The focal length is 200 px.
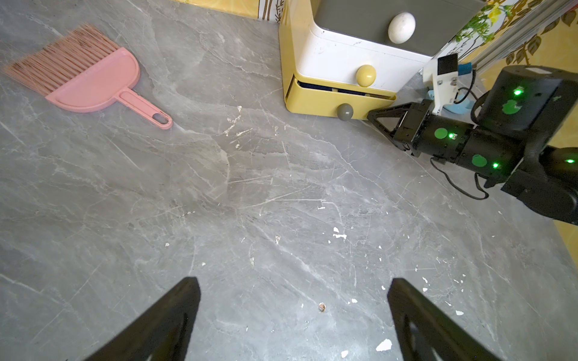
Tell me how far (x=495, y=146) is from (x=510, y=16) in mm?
598

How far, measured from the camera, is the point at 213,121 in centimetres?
32.9

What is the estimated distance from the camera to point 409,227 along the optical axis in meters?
0.36

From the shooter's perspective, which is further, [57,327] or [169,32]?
[169,32]

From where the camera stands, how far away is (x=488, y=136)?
267 millimetres

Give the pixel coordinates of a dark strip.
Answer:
(313, 86)

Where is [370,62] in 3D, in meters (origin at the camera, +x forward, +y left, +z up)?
(0.300, -0.118, 0.157)

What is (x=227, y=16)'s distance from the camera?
0.42 metres

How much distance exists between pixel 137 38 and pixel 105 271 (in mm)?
342

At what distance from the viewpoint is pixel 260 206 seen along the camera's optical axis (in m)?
0.30

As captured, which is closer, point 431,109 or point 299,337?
point 299,337

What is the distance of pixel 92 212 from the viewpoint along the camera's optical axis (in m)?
0.24

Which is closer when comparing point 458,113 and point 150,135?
point 150,135

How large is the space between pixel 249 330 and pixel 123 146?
0.925ft

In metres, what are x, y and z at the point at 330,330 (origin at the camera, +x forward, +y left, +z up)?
(0.271, -0.053, -0.195)

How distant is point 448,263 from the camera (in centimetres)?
36.1

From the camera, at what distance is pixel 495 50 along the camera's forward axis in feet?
2.08

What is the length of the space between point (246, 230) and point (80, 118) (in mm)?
269
